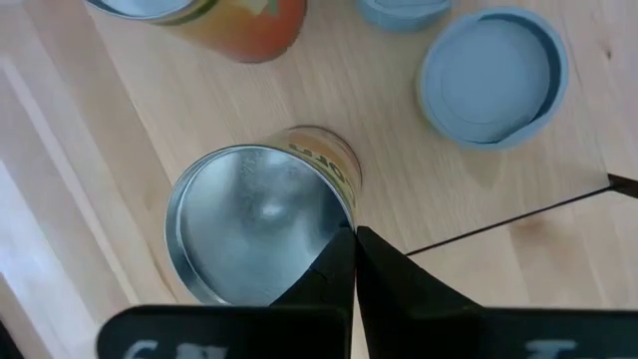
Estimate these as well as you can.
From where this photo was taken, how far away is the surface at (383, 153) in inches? 8in
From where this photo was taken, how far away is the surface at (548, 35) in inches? 6in
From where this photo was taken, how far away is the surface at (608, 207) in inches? 9in
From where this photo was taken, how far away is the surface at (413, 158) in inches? 8in
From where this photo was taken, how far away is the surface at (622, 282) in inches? 9in
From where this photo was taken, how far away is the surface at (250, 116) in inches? 8in
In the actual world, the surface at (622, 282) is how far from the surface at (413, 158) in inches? 8in
